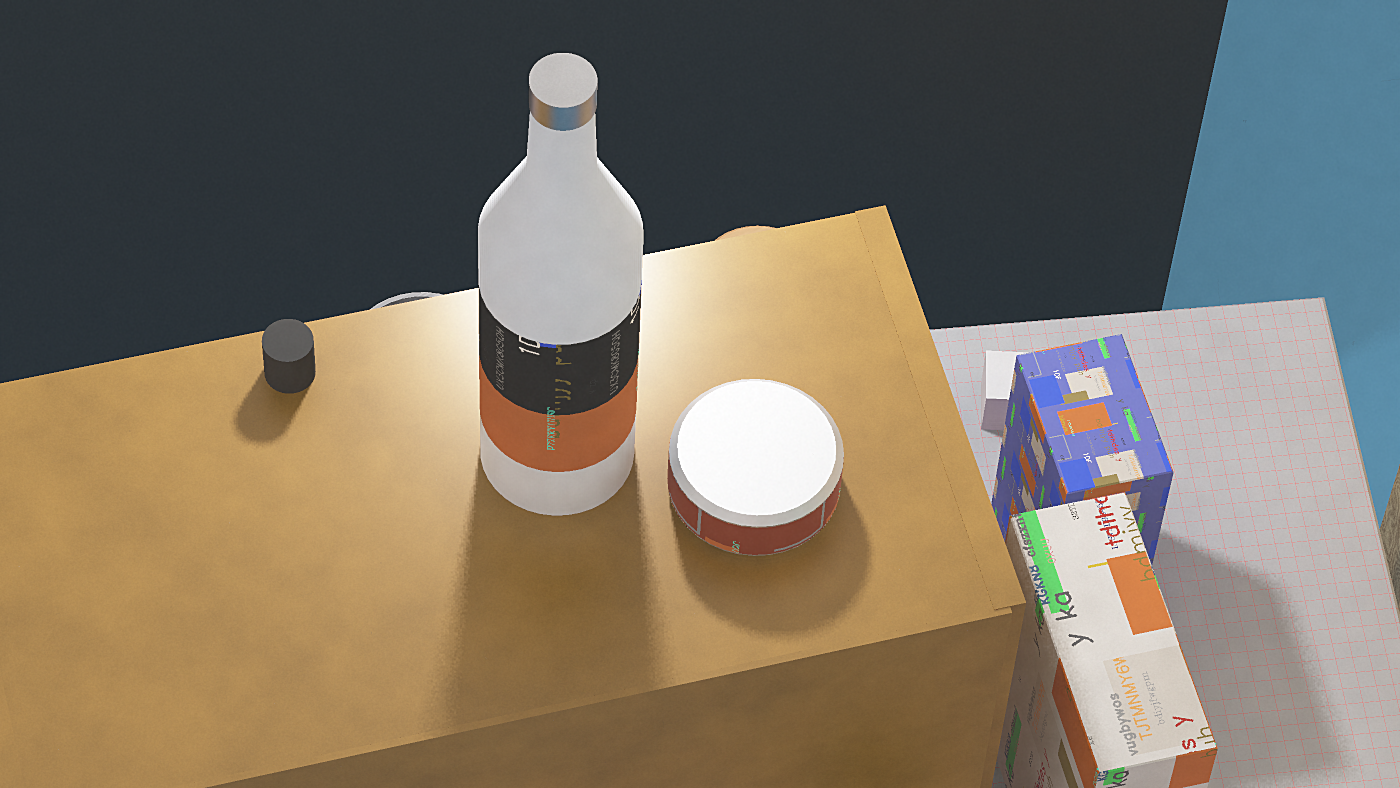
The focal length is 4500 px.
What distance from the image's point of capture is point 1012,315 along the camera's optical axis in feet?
10.511

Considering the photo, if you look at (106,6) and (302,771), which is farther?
(106,6)

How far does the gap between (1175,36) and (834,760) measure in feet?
2.775

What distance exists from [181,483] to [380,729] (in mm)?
169

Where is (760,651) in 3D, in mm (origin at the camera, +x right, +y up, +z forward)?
(29, -123, 2158)

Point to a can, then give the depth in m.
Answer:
[755, 467], 2.173 m

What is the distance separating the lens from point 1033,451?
245.2cm

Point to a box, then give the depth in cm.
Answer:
[1097,660], 231.1 cm

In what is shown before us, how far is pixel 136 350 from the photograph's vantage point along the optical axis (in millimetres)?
3106

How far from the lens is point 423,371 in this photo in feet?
7.346

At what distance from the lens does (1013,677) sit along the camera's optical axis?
242.2 cm

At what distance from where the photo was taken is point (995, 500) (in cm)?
256.4

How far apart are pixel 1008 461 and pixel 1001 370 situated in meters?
0.105

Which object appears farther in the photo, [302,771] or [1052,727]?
[1052,727]

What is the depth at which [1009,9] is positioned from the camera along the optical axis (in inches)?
114.26

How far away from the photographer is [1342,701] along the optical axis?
2531 millimetres

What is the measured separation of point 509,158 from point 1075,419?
25.99 inches

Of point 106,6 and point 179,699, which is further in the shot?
point 106,6

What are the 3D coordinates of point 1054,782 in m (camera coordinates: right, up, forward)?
(0.187, -0.205, 2.375)
